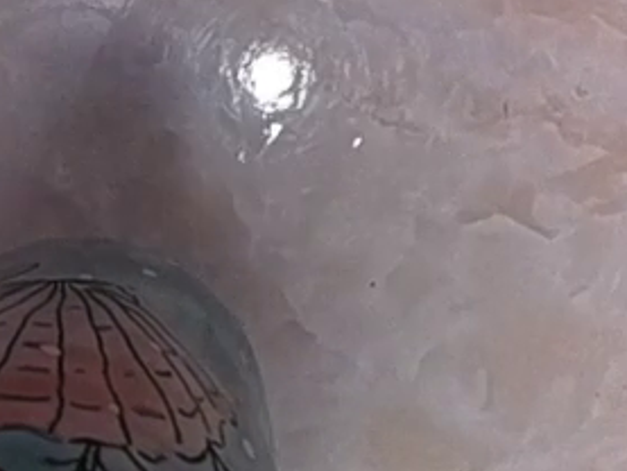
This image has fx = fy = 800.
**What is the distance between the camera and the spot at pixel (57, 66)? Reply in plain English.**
The spot at pixel (57, 66) has a depth from the camera of 7.3 inches.

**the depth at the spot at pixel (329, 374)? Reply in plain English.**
The spot at pixel (329, 374) appears at a camera distance of 8.2 inches.

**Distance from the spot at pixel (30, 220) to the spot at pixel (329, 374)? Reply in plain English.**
The Euclidean distance from the spot at pixel (329, 374) to the spot at pixel (30, 220) measures 3.4 inches.

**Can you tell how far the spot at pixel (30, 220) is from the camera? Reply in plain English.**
The spot at pixel (30, 220) has a depth from the camera of 7.5 inches.

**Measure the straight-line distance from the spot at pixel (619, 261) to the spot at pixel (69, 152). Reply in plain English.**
The segment joining the spot at pixel (619, 261) and the spot at pixel (69, 152) has a length of 5.9 inches.

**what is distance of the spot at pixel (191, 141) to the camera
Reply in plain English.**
The spot at pixel (191, 141) appears at a camera distance of 7.6 inches.

